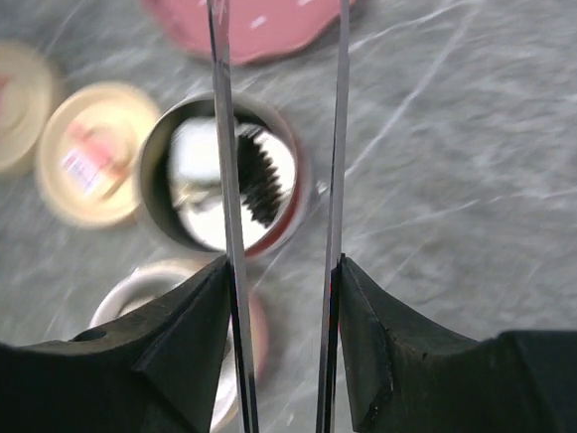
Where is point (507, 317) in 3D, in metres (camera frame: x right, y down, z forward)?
(0.150, 0.069, 0.261)

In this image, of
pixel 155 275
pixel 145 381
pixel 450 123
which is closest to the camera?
pixel 145 381

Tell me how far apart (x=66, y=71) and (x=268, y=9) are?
19.2 cm

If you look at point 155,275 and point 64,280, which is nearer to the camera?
point 155,275

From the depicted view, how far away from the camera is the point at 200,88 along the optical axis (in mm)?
324

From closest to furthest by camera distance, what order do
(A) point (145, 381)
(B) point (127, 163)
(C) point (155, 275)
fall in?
1. (A) point (145, 381)
2. (C) point (155, 275)
3. (B) point (127, 163)

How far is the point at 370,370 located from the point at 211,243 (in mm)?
226

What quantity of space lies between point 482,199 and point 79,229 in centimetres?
32.0

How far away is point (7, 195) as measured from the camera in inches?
13.84

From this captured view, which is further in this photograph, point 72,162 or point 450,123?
point 72,162

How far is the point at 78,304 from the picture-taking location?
0.327 meters

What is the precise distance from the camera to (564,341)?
3.3cm

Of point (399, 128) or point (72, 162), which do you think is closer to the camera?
point (399, 128)

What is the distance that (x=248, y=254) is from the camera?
269mm

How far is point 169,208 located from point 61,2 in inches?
9.39

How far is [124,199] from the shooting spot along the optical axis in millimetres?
313

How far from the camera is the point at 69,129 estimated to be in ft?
1.081

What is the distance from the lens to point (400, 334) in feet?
0.246

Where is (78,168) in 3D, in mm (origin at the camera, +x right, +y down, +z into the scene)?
(-169, -39, 317)

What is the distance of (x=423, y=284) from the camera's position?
10.80 inches

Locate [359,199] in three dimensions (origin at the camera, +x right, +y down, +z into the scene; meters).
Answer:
(0.052, -0.013, 0.289)

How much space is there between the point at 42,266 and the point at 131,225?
0.297 feet

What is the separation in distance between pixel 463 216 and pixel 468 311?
6.6cm
